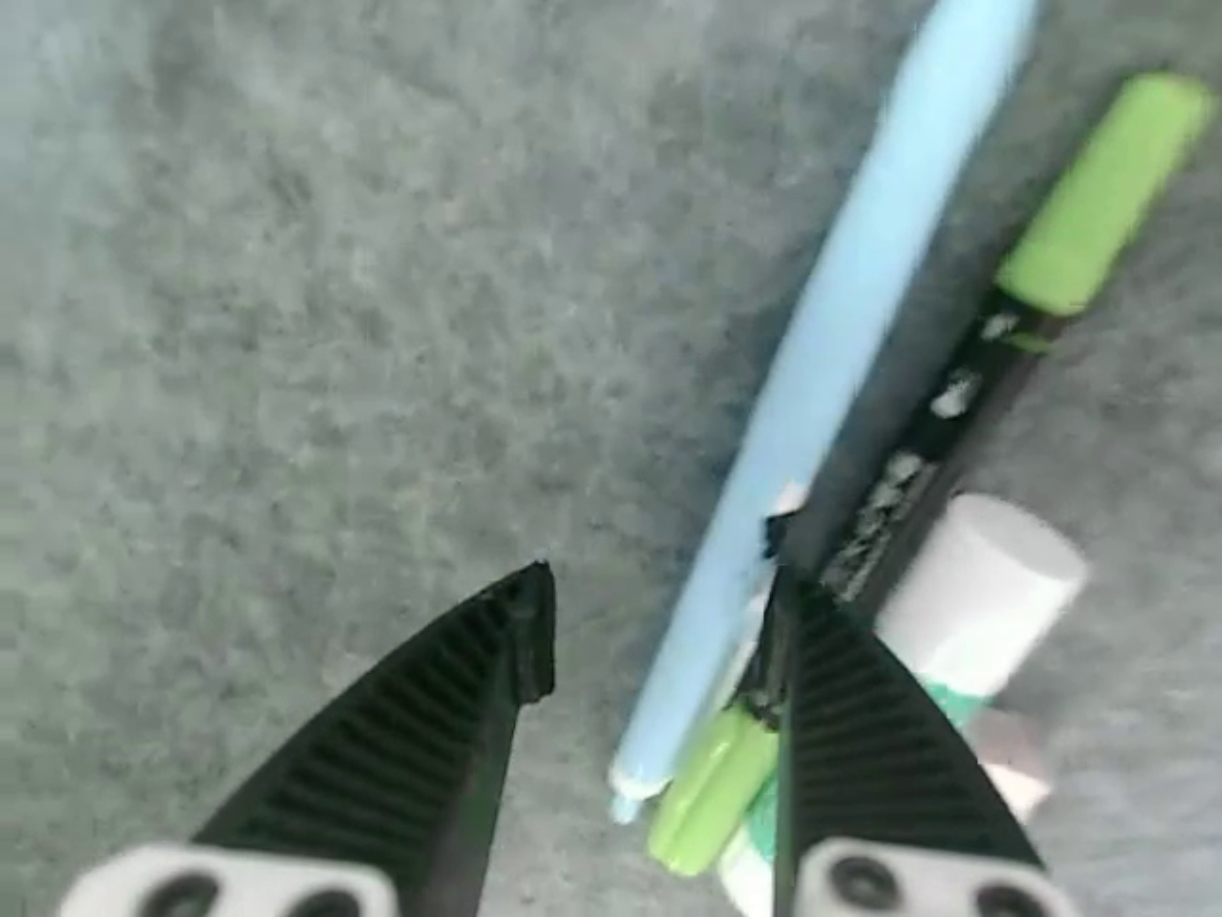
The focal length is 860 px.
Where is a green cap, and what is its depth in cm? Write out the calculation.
Pixel: (1138, 144)
Opposite edges: (1071, 165), (1144, 215)
Span in the image = √((1144 - 1071)² + (215 - 165)²) = 88 px
True span ≈ 1.0 cm
Distance from the camera = focal length · true span / span in the image = 860 · 1.0 / 88 = 9.8 cm
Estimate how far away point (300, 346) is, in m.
0.126
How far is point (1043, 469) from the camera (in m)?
0.126
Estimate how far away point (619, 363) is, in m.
0.124
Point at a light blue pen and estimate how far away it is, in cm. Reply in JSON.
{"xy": [969, 48], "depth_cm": 9.5}
